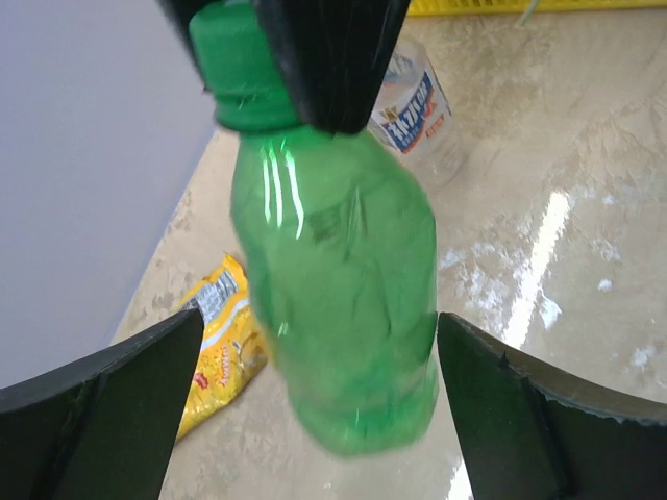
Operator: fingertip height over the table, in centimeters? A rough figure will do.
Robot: 26 centimeters
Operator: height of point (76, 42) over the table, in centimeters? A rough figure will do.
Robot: 22 centimeters
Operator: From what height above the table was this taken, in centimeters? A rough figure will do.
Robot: 38 centimeters
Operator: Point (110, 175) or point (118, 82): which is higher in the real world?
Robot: point (118, 82)
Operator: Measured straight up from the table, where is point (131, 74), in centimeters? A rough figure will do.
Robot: 15 centimeters
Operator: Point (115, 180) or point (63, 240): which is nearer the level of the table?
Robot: point (115, 180)
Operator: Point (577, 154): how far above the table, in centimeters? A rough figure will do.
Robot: 0 centimeters
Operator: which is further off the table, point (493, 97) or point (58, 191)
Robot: point (58, 191)
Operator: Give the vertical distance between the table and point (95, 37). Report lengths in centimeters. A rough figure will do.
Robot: 20 centimeters
